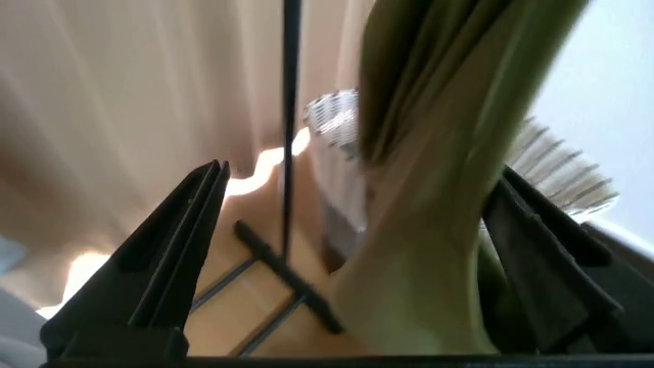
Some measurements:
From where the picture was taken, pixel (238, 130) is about 31.4 in away.
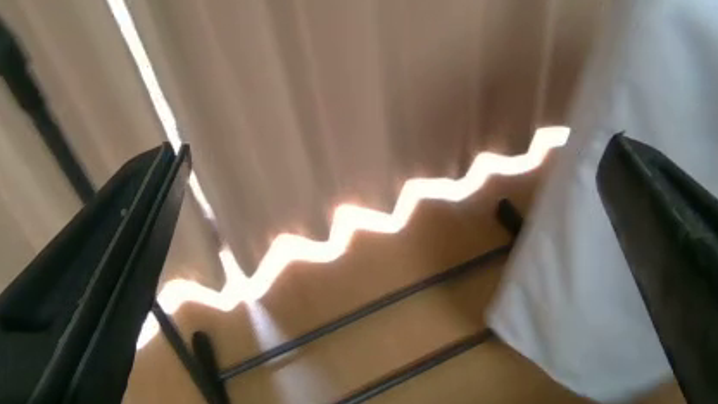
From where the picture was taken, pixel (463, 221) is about 52.7 in away.
